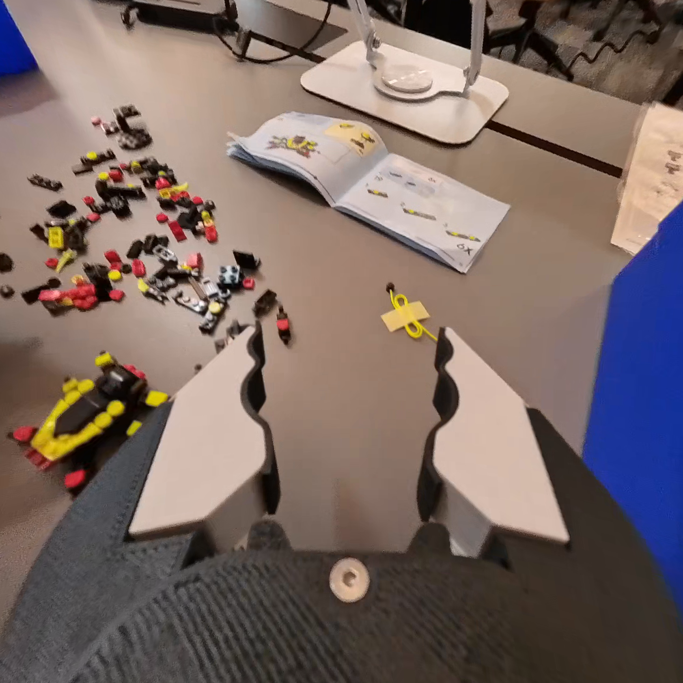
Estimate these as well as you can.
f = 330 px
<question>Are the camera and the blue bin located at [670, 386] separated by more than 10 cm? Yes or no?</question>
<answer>Yes</answer>
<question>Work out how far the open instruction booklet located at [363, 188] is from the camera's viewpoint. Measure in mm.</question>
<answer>311 mm</answer>
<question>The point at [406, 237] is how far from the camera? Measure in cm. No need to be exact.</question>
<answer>28 cm</answer>
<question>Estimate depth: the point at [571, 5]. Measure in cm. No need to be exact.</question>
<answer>251 cm</answer>
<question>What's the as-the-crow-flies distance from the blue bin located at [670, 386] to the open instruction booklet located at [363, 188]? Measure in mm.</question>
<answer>267 mm</answer>
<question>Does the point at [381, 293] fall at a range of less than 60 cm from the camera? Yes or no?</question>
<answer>Yes</answer>
